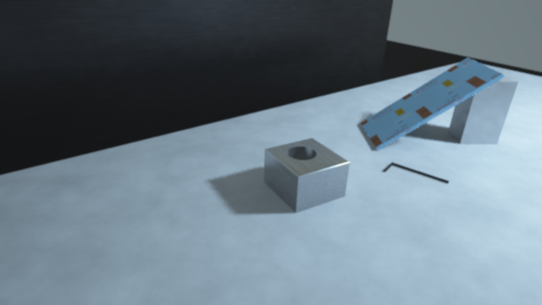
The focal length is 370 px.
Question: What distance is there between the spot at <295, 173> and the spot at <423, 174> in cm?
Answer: 18.8 centimeters.

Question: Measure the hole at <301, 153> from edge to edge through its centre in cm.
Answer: 3.3 centimeters.

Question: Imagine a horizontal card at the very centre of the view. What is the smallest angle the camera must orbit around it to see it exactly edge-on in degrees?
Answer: 27°.

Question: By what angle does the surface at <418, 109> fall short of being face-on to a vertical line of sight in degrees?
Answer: 36°.

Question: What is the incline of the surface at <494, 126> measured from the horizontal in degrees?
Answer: 90°.

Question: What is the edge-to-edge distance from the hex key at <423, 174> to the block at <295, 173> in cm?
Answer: 8.0 centimeters.

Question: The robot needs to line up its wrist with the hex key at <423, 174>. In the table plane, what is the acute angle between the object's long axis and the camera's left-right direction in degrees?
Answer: 38°.

